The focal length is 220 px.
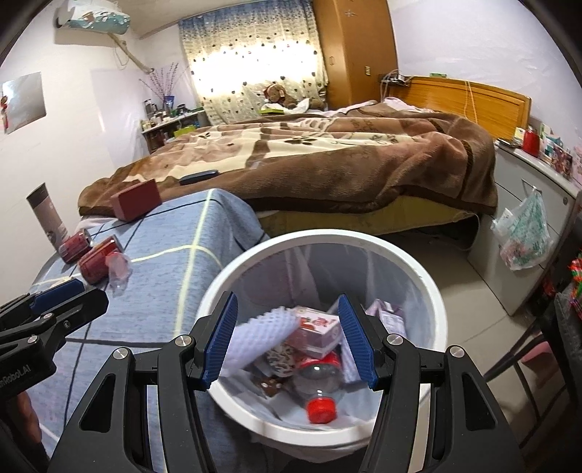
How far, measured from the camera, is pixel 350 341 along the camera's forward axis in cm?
9.4

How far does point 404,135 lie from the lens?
767 mm

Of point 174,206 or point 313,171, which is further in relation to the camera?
point 313,171

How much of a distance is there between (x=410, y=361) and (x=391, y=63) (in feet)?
7.589

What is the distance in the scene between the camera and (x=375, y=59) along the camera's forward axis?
1.374 metres

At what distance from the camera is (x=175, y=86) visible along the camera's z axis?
1.932m

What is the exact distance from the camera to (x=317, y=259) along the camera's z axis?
0.953 feet

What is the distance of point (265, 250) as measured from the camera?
0.270 meters

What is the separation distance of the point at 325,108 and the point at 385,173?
7.095ft

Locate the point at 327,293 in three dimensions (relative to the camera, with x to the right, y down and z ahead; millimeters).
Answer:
(61, 75, 315)

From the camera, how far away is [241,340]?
0.581 feet

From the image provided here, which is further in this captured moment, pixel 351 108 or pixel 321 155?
pixel 351 108

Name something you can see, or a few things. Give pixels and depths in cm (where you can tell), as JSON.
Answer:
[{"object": "hanging plastic bag", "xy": [524, 233]}, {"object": "grey cylinder", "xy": [47, 215]}, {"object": "red cap", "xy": [320, 409], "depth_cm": 16.8}, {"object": "white trash bin", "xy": [327, 240], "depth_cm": 27.6}, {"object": "white foam net", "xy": [262, 331]}, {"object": "red-and-white box", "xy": [317, 328], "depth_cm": 23.2}]

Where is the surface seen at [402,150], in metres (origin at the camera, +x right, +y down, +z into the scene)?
(0.383, -0.299, 0.619)

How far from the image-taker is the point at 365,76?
147.9cm

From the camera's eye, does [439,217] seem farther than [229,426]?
Yes

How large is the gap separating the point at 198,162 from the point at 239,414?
0.939 metres

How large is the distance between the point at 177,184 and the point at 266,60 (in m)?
2.196
